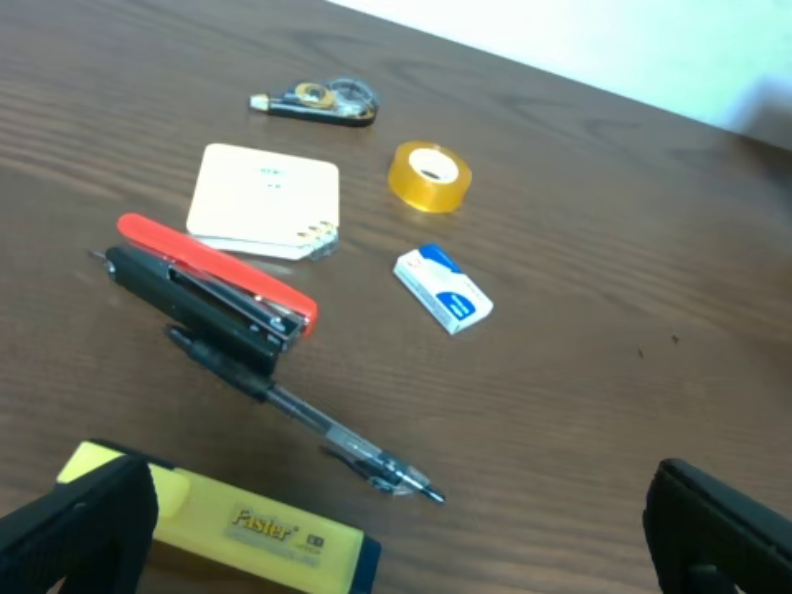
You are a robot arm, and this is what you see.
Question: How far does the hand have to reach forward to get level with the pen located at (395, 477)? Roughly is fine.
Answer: Close to 10 cm.

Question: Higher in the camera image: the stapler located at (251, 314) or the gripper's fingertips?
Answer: In the camera image, the stapler located at (251, 314) appears higher than the gripper's fingertips.

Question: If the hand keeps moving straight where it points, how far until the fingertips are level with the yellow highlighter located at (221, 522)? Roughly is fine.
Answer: I'd say 6 cm.

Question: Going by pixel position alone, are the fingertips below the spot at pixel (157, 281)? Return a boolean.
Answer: True.

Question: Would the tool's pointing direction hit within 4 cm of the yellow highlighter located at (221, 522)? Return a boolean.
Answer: False

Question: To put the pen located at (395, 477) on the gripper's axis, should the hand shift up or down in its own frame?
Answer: In the end effector's frame, the vertical direction toward the pen located at (395, 477) is down.

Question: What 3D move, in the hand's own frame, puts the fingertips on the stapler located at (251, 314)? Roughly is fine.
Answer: It's 7 cm to the left, 4 cm down and 14 cm forward.

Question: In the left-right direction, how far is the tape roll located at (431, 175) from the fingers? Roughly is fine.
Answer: Close to 2 cm to the right.

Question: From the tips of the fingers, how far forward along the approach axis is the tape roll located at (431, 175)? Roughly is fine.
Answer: 29 cm or so.

